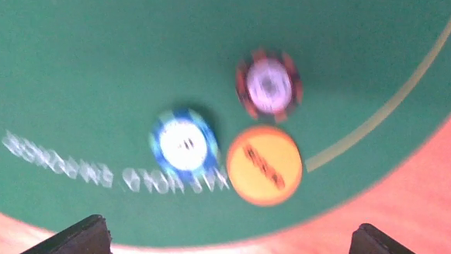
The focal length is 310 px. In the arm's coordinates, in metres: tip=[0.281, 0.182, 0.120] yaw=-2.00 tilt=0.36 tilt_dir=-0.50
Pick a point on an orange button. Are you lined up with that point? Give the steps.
Orange button: at (264, 161)
Where the gripper would land: (229, 168)
Gap right in the image ≈ 0.023 m
Gap up in the image ≈ 0.004 m
Image right, in the arm's axes = (cos(yaw), sin(yaw)) = (cos(-2.00), sin(-2.00)) = (-0.416, -0.909)
Image up, in the arm's axes = (-sin(yaw), cos(yaw)) = (0.909, -0.416)
Move = gap right × image right + gap up × image up = 0.023 × (-0.416, -0.909) + 0.004 × (0.909, -0.416) = (-0.006, -0.023) m
Target = tip + move = (0.281, 0.182) + (-0.006, -0.023) = (0.275, 0.159) m
Distance to move = √((-0.006)² + (-0.023)²) = 0.024 m
Lined up (within 0.02 m)? 0.024 ≥ 0.02, so no
